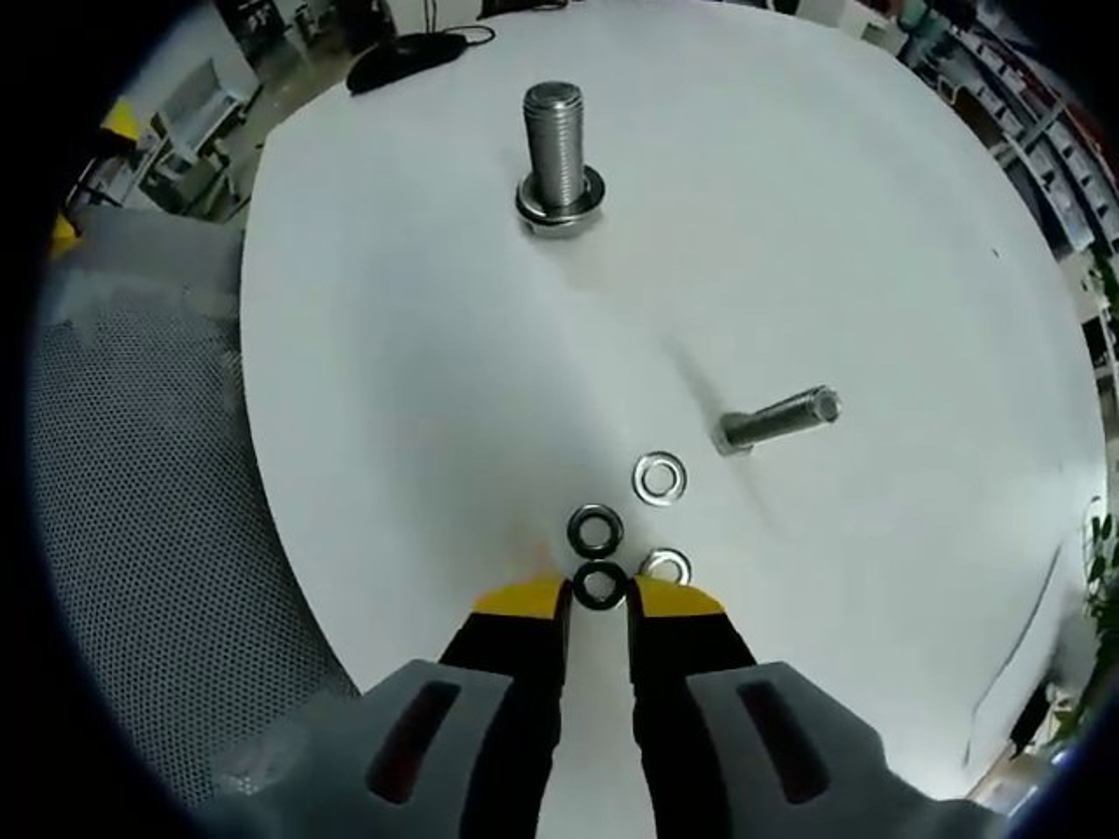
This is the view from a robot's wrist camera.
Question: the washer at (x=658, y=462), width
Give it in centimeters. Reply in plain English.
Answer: For the washer at (x=658, y=462), the width is 1.9cm.

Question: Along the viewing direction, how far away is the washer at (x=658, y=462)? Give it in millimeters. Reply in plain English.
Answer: Relative to the camera, the washer at (x=658, y=462) sits at a depth of 128mm.

